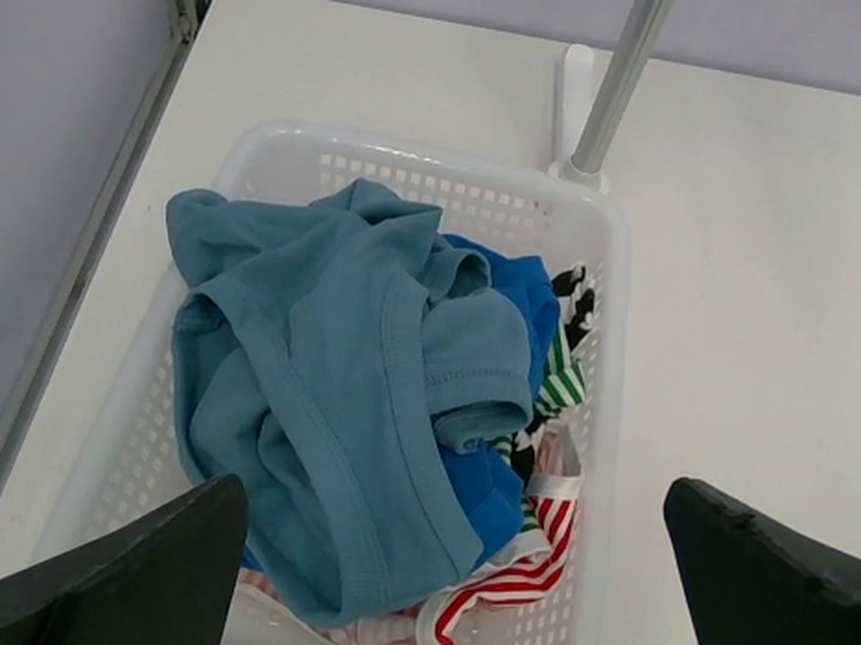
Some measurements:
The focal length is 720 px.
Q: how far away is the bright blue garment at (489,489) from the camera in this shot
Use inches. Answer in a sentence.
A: From where the picture was taken, the bright blue garment at (489,489) is about 13.4 inches away.
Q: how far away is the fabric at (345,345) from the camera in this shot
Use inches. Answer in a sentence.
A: From where the picture was taken, the fabric at (345,345) is about 12.9 inches away.
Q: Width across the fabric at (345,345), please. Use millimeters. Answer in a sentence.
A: Width-wise, the fabric at (345,345) comes in at 180 millimeters.
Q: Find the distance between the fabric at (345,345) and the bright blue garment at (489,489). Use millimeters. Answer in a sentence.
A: The distance separating the fabric at (345,345) and the bright blue garment at (489,489) is roughly 95 millimeters.
